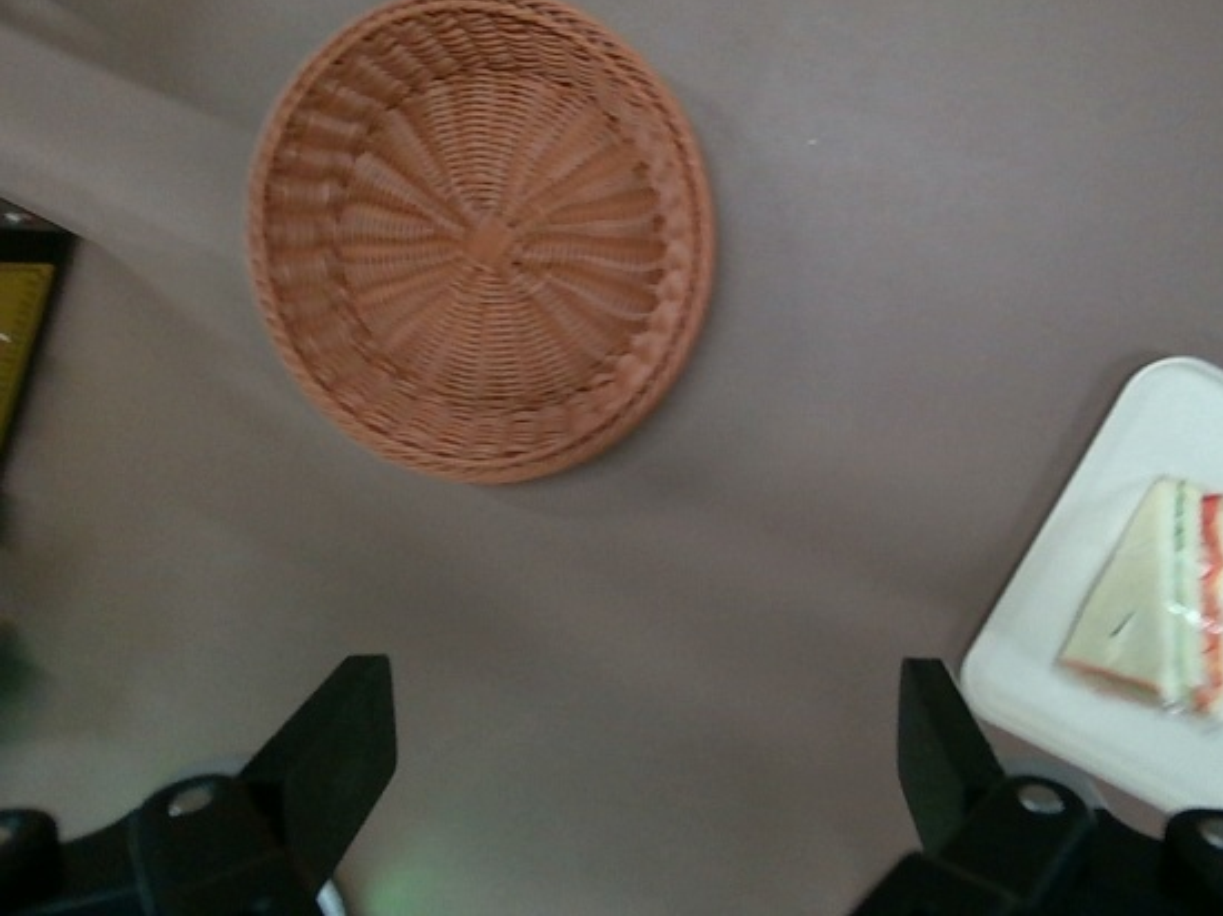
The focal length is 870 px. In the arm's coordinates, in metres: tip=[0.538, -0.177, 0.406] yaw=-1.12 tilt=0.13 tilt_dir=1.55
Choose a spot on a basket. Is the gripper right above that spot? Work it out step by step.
Basket: at (481, 216)
Spot straight below the gripper: (768, 407)
Gap right in the image ≈ -0.183 m
Gap up in the image ≈ 0.125 m
Image right, in the arm's axes = (cos(yaw), sin(yaw)) = (cos(-1.12), sin(-1.12)) = (0.436, -0.900)
Image up, in the arm's axes = (-sin(yaw), cos(yaw)) = (0.900, 0.436)
Move = gap right × image right + gap up × image up = -0.183 × (0.436, -0.900) + 0.125 × (0.900, 0.436) = (0.033, 0.219) m
New position = tip + move = (0.538, -0.177) + (0.033, 0.219) = (0.571, 0.042) m
Distance to move = √(0.033² + 0.219²) = 0.221 m
Lined up (within 0.02 m)? 0.221 ≥ 0.02, so no
